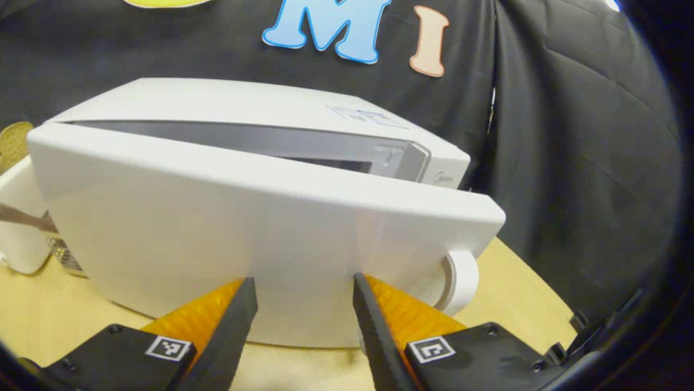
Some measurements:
<question>How far does the camera sit from the handle at pixel (460, 281)?</question>
<answer>0.149 metres</answer>
<question>How far off is the spot at pixel (179, 328) from the handle at pixel (460, 281)?</question>
<answer>0.162 metres</answer>
<question>Distance of the spot at pixel (179, 328) from the lens?</question>
<answer>0.076 metres</answer>
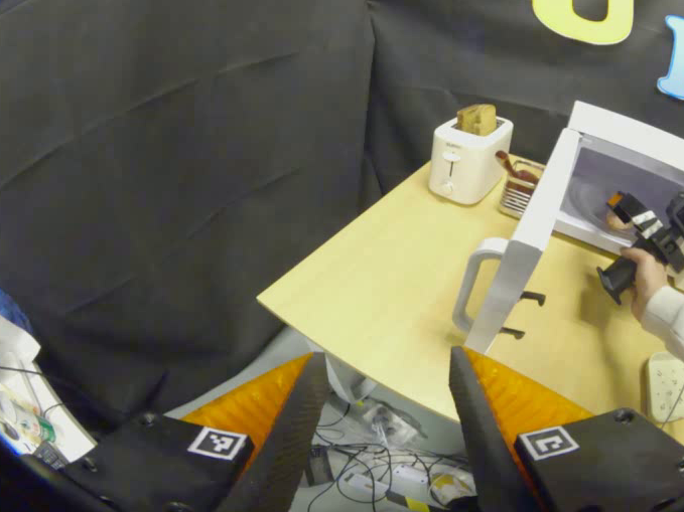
<question>How far does the camera sit from the counter at pixel (388, 296)?</question>
<answer>0.526 metres</answer>
<question>How far off is the spot at pixel (486, 96) from the toaster at pixel (468, 155)?</question>
<answer>0.430 metres</answer>
<question>Distance of the spot at pixel (116, 229) from the lens?</question>
<answer>0.604 metres</answer>
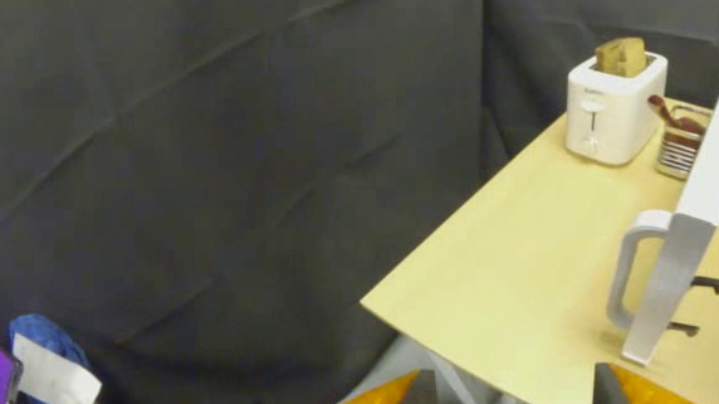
<question>How far does the camera sit from the spot at pixel (357, 379)?</question>
<answer>1.155 metres</answer>
<question>How far off is the white toaster at pixel (614, 108) from the small rack at pixel (678, 142)?</question>
<answer>0.133 metres</answer>
<question>Distance of the small rack at pixel (678, 142) from the lens?</question>
<answer>0.490 metres</answer>
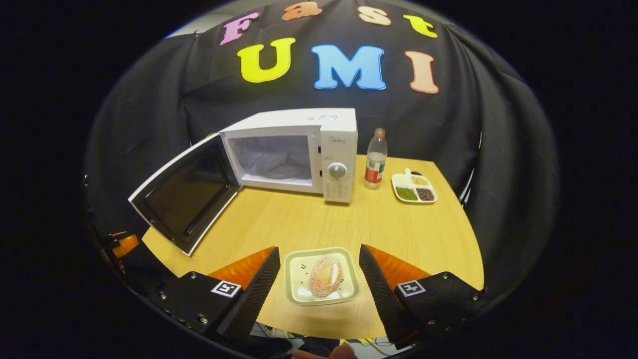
<question>How far does the camera sit from the plate at pixel (298, 278)?</question>
<answer>0.283 metres</answer>
<question>How far off is the plate at pixel (298, 278) from the microwave at pixel (294, 154)?</question>
<answer>0.529 metres</answer>
<question>Distance of the microwave at pixel (294, 154) from the lens?</question>
<answer>0.657 metres</answer>
